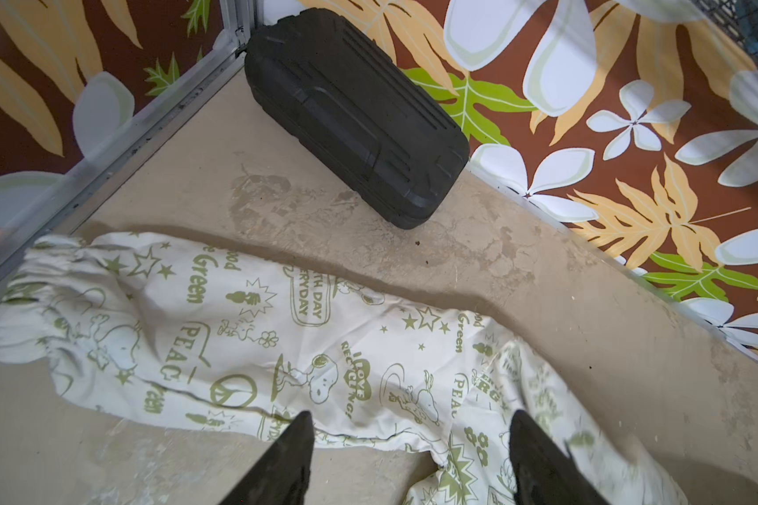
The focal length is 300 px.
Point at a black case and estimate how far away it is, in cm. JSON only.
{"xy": [325, 81], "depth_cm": 30.5}
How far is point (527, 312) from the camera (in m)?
0.401
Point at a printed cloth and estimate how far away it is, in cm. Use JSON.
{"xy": [181, 333], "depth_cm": 22.6}
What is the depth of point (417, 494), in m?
0.269
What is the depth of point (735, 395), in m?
0.524
